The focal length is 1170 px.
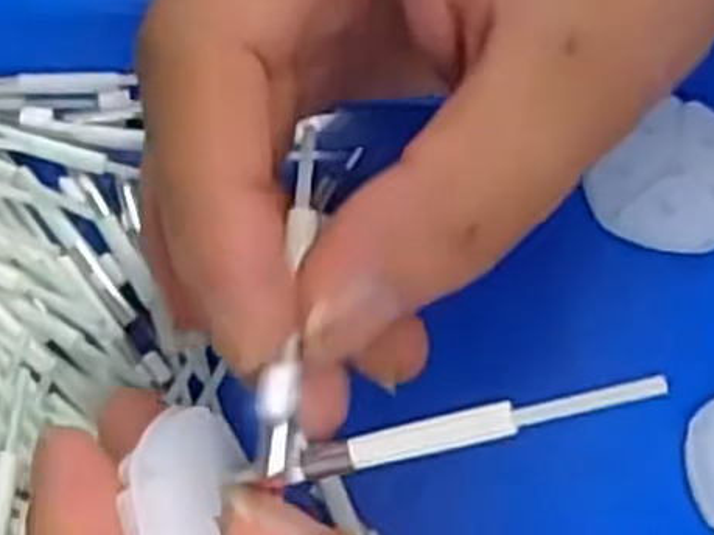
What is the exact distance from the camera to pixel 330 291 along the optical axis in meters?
0.178

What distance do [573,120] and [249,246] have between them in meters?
0.054

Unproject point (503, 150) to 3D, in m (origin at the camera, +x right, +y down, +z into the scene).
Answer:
(0.021, -0.018, 0.184)

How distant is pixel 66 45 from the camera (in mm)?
276

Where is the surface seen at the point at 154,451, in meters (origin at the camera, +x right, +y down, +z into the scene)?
(-0.030, 0.027, 0.168)

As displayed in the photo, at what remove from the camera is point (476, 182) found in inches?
7.19

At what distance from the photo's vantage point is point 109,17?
273 mm

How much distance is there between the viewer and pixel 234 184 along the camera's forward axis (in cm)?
17.1

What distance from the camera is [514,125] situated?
0.185 metres

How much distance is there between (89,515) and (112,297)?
11.1cm

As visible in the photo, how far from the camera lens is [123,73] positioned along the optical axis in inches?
11.06

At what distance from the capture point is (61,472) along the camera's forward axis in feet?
0.535

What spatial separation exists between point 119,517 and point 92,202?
0.123 m

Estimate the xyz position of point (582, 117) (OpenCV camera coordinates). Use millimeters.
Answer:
(33, -23, 189)

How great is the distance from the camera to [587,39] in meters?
0.191

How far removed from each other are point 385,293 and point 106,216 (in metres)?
0.111
